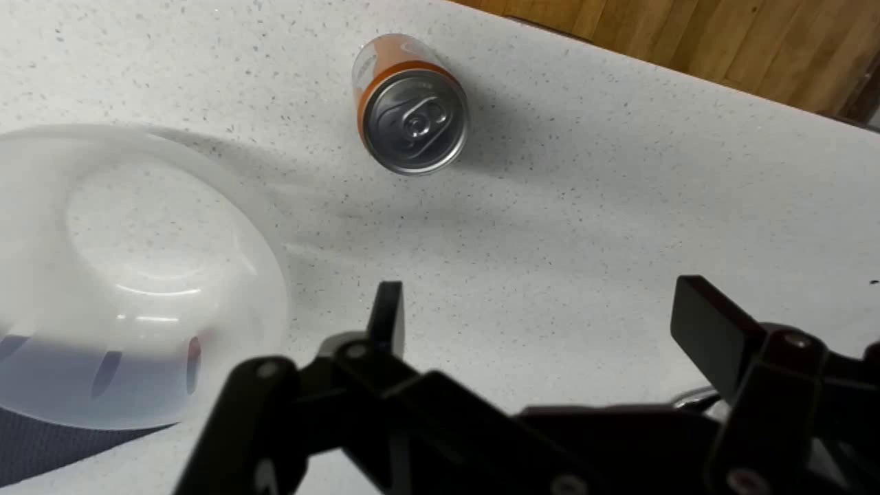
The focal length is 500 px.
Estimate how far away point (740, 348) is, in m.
0.127
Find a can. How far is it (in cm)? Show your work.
Position in the image: (410, 100)
Edge pixels: (356, 109), (465, 97)
Apparent size = √((465 − 356)² + (109 − 97)²) = 110 px
Real size ≈ 5.2 cm
Depth = focal length × real size ÷ apparent size = 500 × 5.2 ÷ 110 = 23.6 cm
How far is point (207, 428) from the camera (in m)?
0.092
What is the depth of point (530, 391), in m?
0.507
